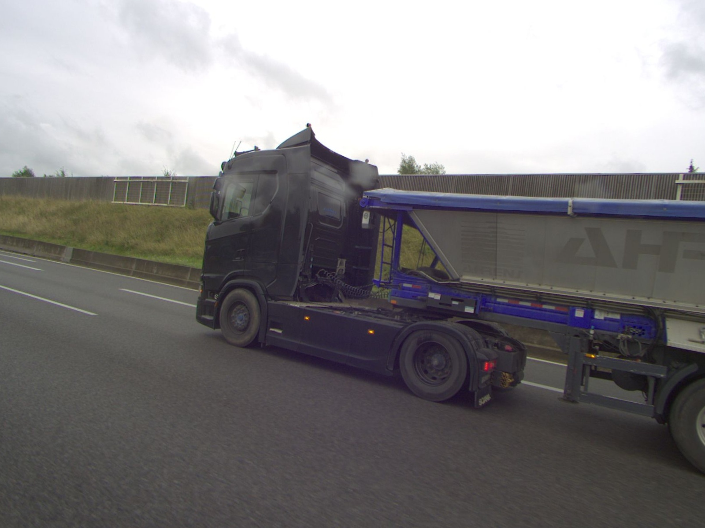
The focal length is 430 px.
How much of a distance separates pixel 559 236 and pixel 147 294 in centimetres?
1336

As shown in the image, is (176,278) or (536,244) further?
(176,278)

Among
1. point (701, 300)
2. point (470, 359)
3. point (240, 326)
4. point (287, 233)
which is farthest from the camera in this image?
point (240, 326)

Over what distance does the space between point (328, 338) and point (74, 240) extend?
33.0m

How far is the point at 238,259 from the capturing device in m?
8.10

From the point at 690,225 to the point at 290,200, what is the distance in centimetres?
557

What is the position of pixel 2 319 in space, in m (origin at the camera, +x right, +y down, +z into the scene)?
(-5.93, 0.91, 7.47)

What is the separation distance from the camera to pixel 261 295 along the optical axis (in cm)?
757

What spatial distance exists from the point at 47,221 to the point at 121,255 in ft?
51.2

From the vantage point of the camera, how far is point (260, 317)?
7584mm

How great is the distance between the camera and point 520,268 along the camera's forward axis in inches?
228

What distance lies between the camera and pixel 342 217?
695 centimetres

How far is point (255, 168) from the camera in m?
8.40

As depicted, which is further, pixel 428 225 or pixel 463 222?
pixel 428 225

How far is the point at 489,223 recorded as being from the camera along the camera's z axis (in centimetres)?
581

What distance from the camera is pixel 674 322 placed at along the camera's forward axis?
4.97m

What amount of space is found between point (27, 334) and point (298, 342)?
158 inches

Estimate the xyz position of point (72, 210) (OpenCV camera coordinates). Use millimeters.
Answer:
(-24833, -4590, 39226)

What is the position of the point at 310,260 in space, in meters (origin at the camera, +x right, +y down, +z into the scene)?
(-0.67, -0.05, 7.09)

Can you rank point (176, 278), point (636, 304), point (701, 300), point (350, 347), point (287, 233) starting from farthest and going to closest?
point (176, 278)
point (287, 233)
point (350, 347)
point (636, 304)
point (701, 300)

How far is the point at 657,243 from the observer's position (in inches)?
190

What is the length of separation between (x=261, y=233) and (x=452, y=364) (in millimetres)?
4039

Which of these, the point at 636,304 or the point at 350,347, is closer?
the point at 636,304
